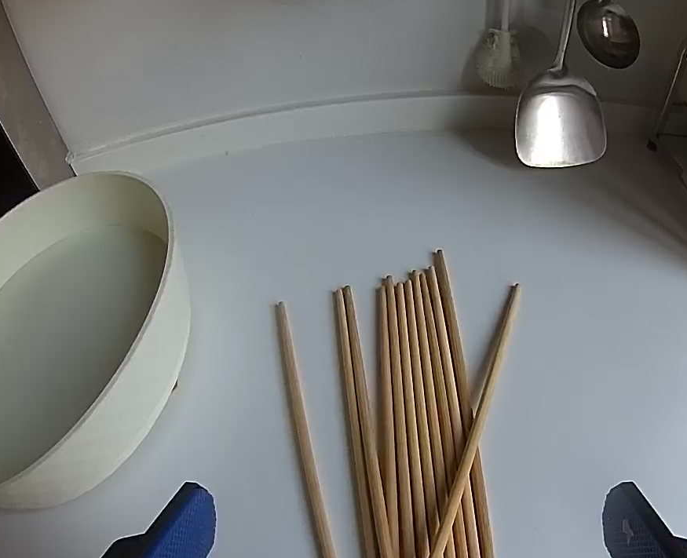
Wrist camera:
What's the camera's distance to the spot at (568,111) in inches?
15.2
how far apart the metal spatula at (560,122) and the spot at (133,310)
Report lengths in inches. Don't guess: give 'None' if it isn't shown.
15.4
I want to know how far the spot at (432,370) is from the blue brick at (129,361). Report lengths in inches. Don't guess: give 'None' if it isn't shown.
None
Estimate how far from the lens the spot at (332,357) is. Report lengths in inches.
12.8
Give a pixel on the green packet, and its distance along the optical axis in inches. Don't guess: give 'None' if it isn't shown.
None
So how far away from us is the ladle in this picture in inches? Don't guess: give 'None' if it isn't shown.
13.3
